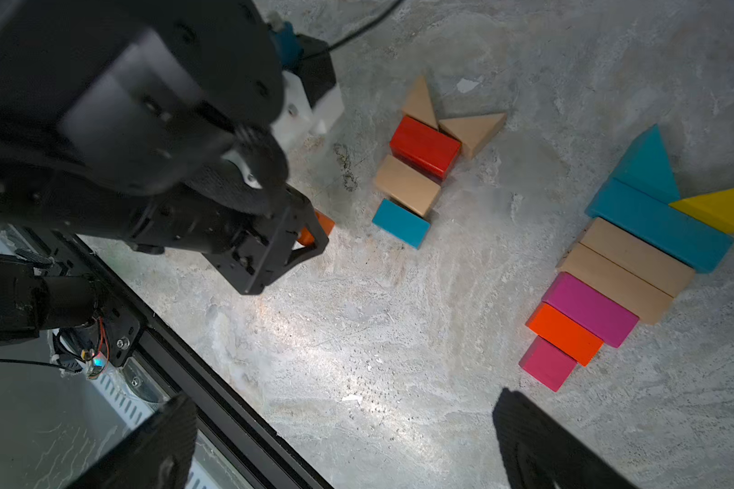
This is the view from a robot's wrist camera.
Sliding the teal block at x=689, y=241 toward the red block at x=422, y=145? Push it right or left, as the camera sees it?
left
Does nudging the red block at x=422, y=145 toward the right edge of the picture mean closing in on the tan block at x=629, y=290 sideways?
yes
A crop window starts centred on the image; to bring it closer to the pink cube at x=543, y=362, should it slide left or right?
right
Sideways bump of the tan block at x=629, y=290 with the gripper: leading edge is right or left, camera view?
right
